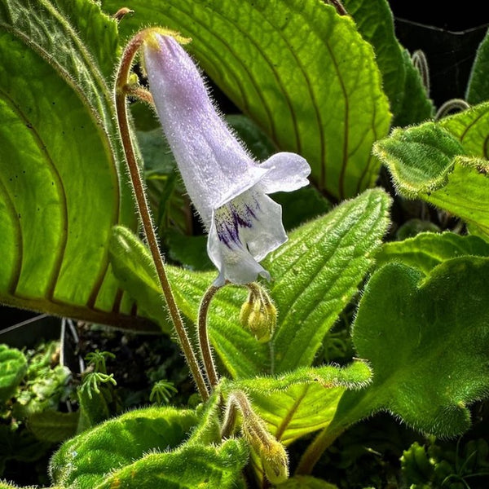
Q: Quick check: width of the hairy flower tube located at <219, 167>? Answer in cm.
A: I'd estimate 1.8 cm.
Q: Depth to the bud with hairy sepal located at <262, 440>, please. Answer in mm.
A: I'd estimate 176 mm.
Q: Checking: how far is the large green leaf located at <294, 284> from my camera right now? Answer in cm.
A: 22.2 cm or so.
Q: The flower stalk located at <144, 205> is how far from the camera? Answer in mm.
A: Estimated at 188 mm.
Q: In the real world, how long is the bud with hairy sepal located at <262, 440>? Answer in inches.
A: About 0.6 in, I think.
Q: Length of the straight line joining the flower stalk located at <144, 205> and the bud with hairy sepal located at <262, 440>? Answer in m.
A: They're about 0.044 m apart.
